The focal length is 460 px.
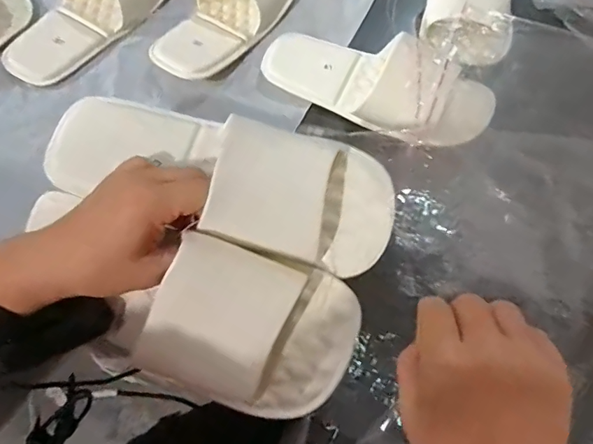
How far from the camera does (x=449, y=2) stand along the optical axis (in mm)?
518

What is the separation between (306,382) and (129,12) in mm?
460

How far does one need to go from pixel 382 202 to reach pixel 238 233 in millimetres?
111

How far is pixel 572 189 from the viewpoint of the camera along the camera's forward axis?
1.349ft

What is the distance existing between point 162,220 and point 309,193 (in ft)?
0.332

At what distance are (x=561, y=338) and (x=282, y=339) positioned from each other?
227mm

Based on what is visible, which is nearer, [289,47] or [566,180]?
[566,180]

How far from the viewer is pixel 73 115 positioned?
375mm

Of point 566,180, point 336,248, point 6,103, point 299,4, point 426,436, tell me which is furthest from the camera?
point 299,4

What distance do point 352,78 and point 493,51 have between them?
155 millimetres

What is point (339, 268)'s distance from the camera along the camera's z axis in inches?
13.42

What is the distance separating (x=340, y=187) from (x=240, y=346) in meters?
0.143

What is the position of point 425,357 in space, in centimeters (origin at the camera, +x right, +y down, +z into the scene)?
(6.7, 7.0, 23.5)

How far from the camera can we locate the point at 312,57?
19.81 inches

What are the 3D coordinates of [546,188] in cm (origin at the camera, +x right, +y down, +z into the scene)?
(23.4, -3.1, 41.8)

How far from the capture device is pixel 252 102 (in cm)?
52.1

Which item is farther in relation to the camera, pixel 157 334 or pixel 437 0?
pixel 437 0

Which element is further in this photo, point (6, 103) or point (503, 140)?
point (6, 103)

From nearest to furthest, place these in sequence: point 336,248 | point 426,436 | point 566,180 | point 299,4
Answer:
point 426,436 → point 336,248 → point 566,180 → point 299,4

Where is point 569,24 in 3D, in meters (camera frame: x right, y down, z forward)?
(0.328, -0.238, 0.532)

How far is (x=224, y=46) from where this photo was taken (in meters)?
0.517

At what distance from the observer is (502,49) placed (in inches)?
19.17

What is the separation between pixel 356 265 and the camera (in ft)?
1.110
